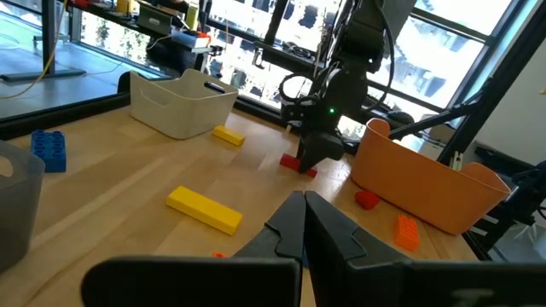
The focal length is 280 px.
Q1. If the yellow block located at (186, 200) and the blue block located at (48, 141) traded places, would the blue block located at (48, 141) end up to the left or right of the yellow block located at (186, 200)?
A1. right

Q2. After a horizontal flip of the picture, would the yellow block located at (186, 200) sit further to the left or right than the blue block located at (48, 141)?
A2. left

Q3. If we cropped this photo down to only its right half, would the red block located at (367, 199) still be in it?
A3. yes

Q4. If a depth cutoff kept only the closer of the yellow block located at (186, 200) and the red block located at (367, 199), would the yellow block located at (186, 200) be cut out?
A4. no

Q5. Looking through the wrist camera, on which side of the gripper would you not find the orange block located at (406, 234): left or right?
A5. left

